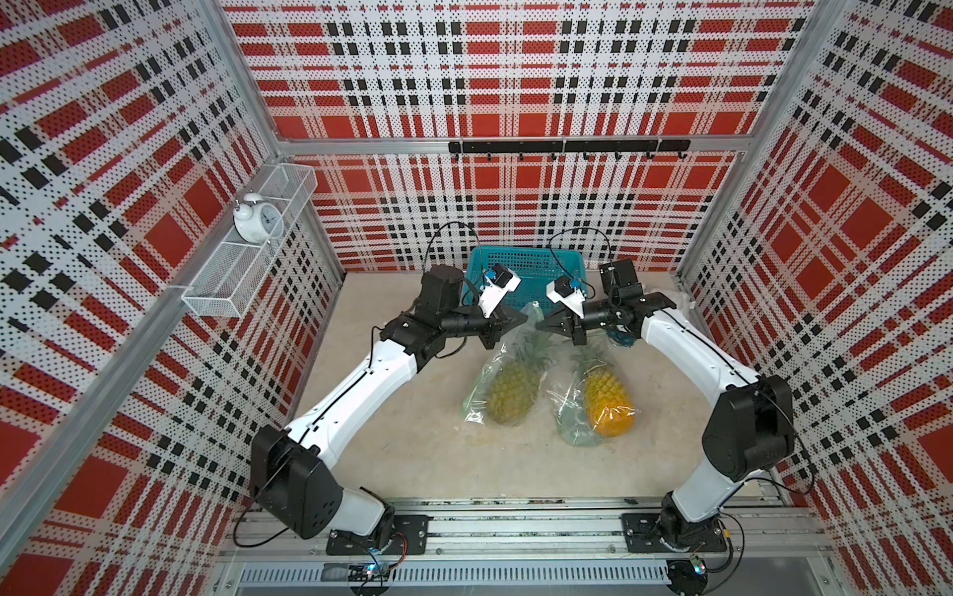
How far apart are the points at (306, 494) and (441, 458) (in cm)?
45.4
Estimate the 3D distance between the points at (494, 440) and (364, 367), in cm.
48.0
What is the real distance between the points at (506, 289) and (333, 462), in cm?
36.4
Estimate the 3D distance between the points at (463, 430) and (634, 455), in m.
0.411
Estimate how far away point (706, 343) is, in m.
0.541
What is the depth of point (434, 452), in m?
0.865
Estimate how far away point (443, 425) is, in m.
0.905
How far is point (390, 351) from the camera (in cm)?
52.7
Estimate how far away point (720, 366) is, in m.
0.505
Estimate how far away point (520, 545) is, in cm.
74.1
